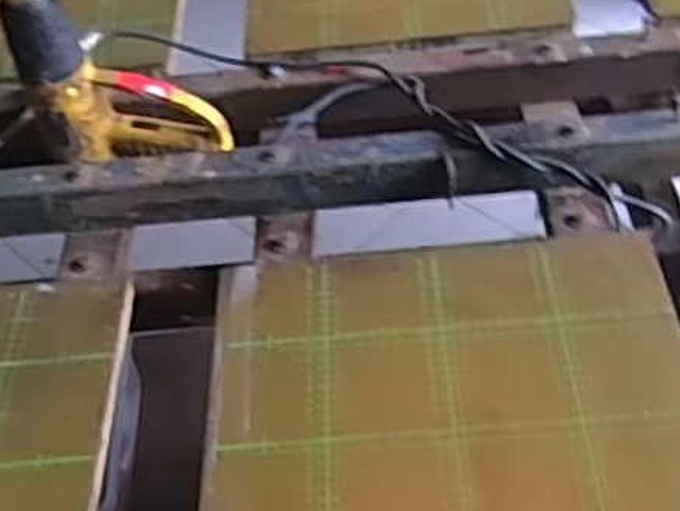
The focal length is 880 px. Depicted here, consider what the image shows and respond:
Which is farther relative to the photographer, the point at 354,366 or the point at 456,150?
the point at 456,150

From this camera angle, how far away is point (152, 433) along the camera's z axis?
1350 millimetres

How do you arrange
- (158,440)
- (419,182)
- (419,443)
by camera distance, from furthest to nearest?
(158,440) → (419,182) → (419,443)

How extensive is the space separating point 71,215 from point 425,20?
0.476 m

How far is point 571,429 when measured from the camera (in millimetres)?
676

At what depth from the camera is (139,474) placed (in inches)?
52.99

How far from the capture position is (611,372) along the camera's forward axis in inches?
27.60

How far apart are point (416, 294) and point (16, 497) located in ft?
1.213

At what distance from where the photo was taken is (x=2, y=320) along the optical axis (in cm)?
80.6

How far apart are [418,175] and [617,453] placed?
1.046ft

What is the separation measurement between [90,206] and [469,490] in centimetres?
46.1

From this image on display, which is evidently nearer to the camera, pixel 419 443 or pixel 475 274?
pixel 419 443

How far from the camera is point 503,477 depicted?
2.164ft

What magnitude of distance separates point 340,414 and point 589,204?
313 millimetres

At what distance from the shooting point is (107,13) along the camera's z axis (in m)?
1.087

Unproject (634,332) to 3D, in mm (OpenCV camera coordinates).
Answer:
(244, 64, 720)

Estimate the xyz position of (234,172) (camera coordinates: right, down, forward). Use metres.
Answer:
(-0.099, -0.078, 0.834)

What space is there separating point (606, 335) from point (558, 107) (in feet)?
0.976

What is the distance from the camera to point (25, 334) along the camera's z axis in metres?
0.797

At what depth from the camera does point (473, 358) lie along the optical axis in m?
0.734

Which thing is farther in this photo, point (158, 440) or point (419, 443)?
point (158, 440)

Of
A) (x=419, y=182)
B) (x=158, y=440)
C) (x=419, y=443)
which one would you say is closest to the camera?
(x=419, y=443)

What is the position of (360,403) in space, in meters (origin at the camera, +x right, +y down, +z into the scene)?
(0.018, 0.122, 0.719)
